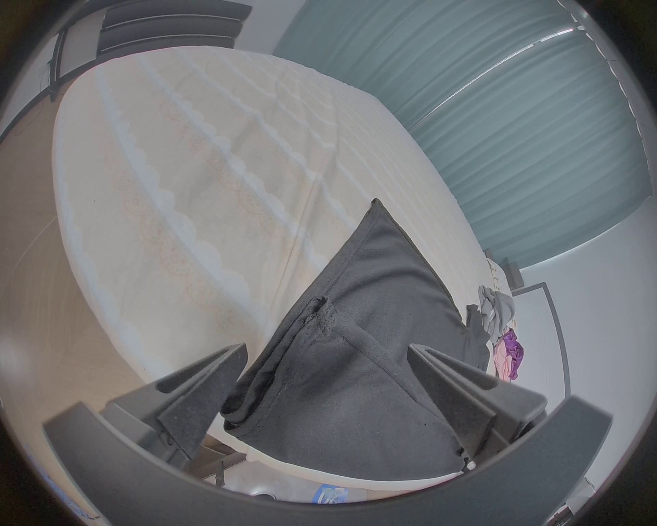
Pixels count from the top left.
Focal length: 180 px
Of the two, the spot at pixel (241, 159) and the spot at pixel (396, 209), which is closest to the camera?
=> The spot at pixel (241, 159), by the look of it.
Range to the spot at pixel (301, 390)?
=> That's 0.112 meters.
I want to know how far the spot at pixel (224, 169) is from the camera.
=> Estimated at 0.139 meters.
